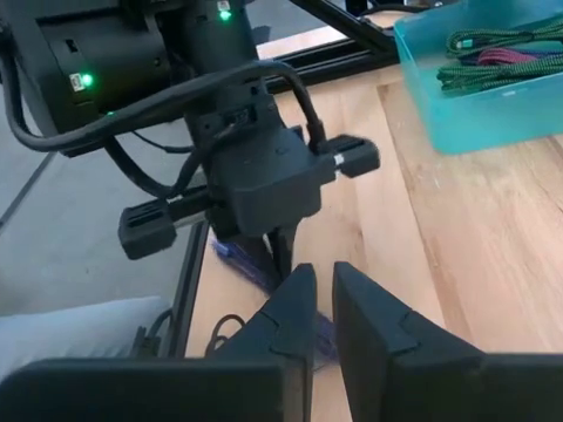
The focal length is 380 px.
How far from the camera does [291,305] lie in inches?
3.01

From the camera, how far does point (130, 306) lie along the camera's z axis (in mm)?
643

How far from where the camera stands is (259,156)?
205mm

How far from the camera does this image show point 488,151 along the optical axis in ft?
1.150

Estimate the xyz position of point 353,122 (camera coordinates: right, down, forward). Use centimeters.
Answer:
(8.3, -10.2, 44.0)

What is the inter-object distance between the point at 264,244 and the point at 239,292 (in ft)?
0.234

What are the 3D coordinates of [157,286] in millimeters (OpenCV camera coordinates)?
(-452, 277, 1401)

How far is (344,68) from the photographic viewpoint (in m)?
0.510

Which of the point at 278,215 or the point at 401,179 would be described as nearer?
the point at 278,215

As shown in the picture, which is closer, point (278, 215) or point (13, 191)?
point (278, 215)

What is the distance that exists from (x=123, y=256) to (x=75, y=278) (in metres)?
0.215

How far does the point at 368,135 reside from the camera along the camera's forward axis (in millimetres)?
416

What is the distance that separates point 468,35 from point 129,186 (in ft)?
5.823

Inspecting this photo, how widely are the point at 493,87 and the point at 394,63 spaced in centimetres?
14.9

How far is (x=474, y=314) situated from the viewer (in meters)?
0.254

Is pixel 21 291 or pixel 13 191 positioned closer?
pixel 21 291

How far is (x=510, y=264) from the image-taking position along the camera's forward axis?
10.65 inches

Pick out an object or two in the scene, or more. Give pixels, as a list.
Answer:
- cable (251, 269)
